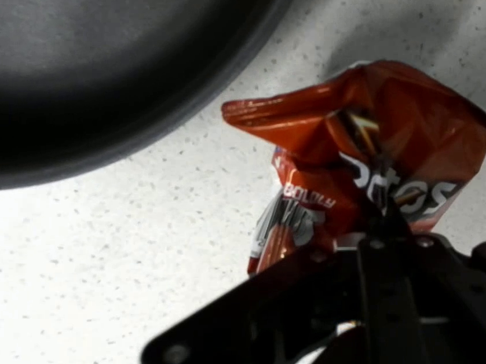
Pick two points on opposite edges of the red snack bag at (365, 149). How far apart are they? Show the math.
Real span ≈ 5.1 cm
Opposite edges: (346, 70), (380, 208)
Span in the image = √((380 - 346)² + (208 - 70)²) = 142 px
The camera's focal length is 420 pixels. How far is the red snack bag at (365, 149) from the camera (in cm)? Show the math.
Distance from the camera = focal length × real span / span in the image = 420 × 5.1 / 142 = 15.1 cm
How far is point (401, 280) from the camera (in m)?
0.100
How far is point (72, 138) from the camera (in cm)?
17.2
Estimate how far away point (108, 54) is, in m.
0.189
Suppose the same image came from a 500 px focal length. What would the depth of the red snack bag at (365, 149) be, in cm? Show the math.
Distance from the camera = focal length × real span / span in the image = 500 × 5.1 / 142 = 18.0 cm
